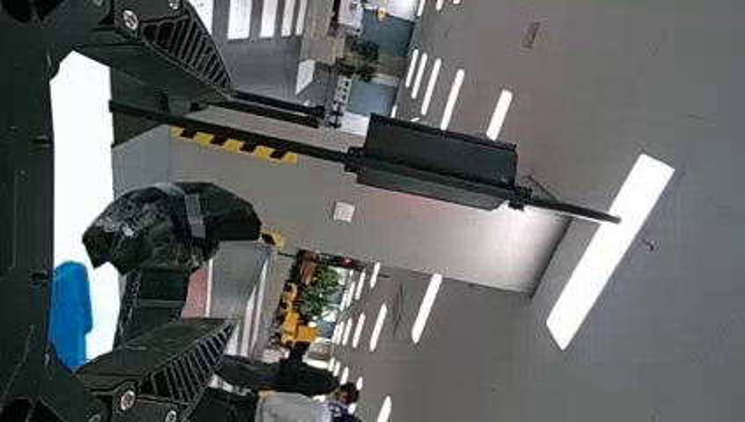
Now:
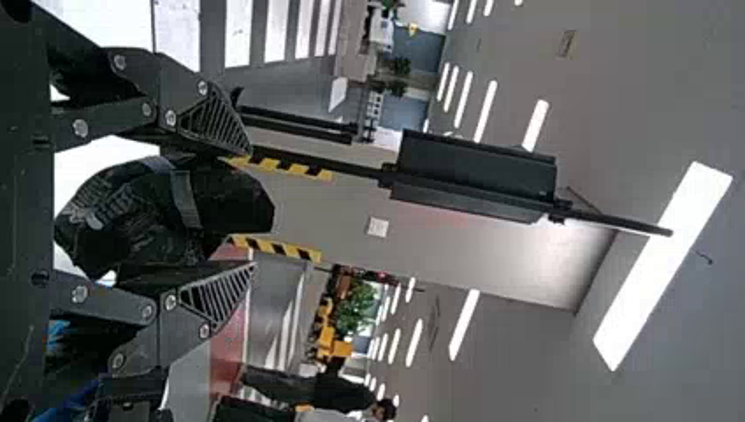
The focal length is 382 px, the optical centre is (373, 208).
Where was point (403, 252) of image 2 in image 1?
[368, 237]
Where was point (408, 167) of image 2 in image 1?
[374, 152]
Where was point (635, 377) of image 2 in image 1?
[583, 356]
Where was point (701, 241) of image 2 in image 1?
[645, 229]
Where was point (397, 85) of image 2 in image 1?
[366, 69]
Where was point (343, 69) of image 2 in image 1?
[310, 51]
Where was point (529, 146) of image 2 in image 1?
[493, 135]
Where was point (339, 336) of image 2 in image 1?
[304, 322]
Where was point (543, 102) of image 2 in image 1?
[508, 93]
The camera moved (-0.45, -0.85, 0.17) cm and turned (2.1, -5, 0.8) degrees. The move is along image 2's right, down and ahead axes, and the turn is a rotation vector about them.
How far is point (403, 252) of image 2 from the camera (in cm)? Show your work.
Same point in image 1: (368, 237)
Lens distortion: small
Corrected for the turn = (368, 237) rotated by (-2.1, 5, -0.8) degrees = (402, 251)
Disparity in x = 402 − 403 = -1 px, too small to triangulate
Depth ≈ 255.1 cm
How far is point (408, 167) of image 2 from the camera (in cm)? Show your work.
Same point in image 1: (374, 152)
Lens distortion: small
Corrected for the turn = (374, 152) rotated by (-2.1, 5, -0.8) degrees = (407, 166)
Disparity in x = 407 − 408 = -1 px, too small to triangulate
Depth ≈ 166.9 cm
